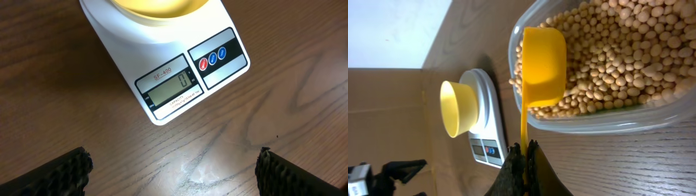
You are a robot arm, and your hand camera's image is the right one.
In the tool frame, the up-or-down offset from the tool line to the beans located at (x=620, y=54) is 0.044 m up.
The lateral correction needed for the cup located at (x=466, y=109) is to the left.
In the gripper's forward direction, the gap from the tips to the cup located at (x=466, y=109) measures 0.224 m.
